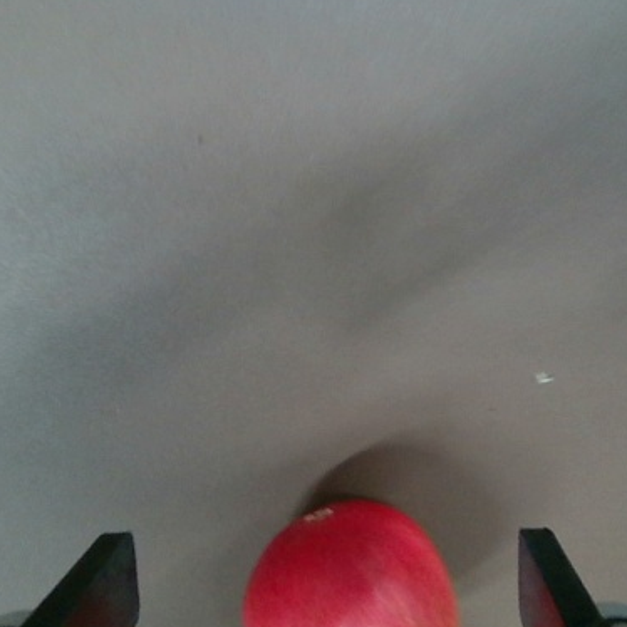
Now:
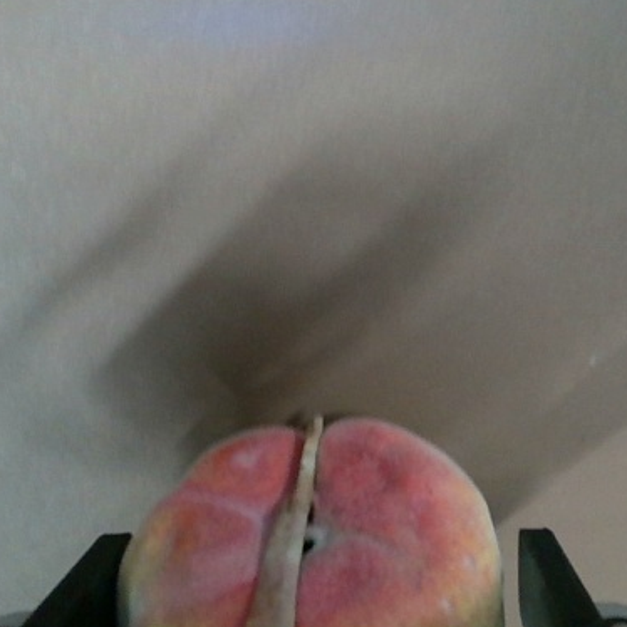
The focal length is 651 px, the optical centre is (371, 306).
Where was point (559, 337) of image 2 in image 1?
[479, 620]
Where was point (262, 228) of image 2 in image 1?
hidden
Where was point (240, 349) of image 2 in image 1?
hidden
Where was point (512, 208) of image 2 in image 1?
[462, 560]
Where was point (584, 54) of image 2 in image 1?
[507, 501]
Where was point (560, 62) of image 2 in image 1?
[495, 504]
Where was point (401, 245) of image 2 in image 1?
hidden
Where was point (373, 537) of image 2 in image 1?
out of view
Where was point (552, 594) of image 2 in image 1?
on the gripper
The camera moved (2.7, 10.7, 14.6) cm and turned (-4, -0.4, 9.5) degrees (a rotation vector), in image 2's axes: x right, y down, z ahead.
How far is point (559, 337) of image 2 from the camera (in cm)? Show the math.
In image 1: (479, 620)
Lens distortion: small
Corrected for the turn = (479, 620) rotated by (4, 0.4, -9.5) degrees = (526, 545)
Disparity in y = 545 - 337 = 208 px
Pixels from centre = 545 - 306 = 239 px
Depth = (focal length × move down - pixels from centre × move ahead) / disparity = (651 × 10.7 - 239 × 14.6) / 208 = (6965.7 - 3489.4) / 208 = 3476.3 / 208 = 16.7 cm
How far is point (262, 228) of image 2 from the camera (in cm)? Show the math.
In image 1: hidden, so can't triangulate
Depth by eye ≈ 14.3 cm
